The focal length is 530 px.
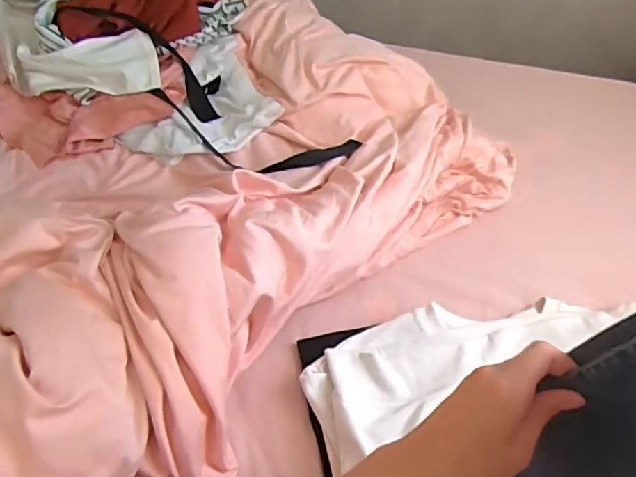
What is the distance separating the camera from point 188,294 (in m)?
0.58

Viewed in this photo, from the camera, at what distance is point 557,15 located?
1458 millimetres

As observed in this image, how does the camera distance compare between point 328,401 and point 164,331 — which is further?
point 328,401

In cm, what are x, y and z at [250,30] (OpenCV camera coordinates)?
(-13.8, -42.1, 107.4)

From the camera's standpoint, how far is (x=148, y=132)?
3.158ft

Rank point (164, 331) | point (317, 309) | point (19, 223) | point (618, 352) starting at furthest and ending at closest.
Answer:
point (317, 309) > point (19, 223) > point (164, 331) > point (618, 352)

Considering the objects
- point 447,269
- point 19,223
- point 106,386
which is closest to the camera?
point 106,386

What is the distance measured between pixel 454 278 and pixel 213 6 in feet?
2.39

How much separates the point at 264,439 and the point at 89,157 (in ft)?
2.00

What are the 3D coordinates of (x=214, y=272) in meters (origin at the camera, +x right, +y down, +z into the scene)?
(-0.119, 0.040, 0.601)

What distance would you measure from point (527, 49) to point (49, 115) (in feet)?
4.15

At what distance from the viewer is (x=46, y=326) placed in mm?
521

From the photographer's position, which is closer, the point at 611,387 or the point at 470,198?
the point at 611,387

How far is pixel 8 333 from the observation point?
1.666ft

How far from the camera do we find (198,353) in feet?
1.85

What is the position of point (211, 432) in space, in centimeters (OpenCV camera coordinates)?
(-11.7, 21.3, 56.9)

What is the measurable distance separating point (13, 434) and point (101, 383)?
84mm

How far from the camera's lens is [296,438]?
63.8 cm

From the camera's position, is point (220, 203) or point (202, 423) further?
point (220, 203)

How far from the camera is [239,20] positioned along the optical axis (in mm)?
1080

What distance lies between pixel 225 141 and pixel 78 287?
1.454 feet

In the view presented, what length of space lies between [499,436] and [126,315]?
400 mm

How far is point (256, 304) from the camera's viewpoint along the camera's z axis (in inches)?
24.43
